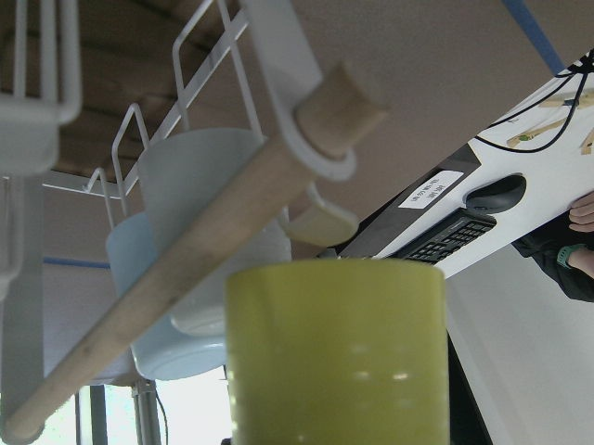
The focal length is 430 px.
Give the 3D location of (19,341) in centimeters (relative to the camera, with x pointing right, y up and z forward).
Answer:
(-14.9, -6.5, 22.9)

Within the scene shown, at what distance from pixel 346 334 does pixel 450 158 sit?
1.427ft

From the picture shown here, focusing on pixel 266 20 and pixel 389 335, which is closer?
pixel 266 20

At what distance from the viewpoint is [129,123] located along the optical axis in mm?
287

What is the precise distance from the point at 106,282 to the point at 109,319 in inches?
13.95

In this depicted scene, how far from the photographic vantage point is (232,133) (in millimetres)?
189

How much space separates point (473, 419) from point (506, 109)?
32.4 cm

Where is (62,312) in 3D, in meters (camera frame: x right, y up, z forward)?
(-0.269, -0.105, 0.489)

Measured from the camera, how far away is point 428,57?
0.312m

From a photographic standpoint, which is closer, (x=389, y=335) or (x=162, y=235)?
(x=389, y=335)

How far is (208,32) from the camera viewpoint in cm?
24.5

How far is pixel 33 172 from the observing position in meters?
0.095

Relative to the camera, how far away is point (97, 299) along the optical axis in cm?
48.6

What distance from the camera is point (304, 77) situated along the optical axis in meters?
0.096

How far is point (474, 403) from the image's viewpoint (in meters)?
0.471

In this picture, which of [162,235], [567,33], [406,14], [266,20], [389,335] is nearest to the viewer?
[266,20]

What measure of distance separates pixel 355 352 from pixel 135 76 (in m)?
0.215

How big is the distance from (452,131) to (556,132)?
0.356 m

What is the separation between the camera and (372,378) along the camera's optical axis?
125 mm

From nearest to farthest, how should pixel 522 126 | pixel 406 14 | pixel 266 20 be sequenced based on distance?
1. pixel 266 20
2. pixel 406 14
3. pixel 522 126

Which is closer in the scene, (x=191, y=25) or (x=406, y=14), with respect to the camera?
(x=191, y=25)

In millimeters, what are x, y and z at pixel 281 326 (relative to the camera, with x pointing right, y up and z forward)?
(-5, -32, 130)

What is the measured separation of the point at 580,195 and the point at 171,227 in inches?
38.33
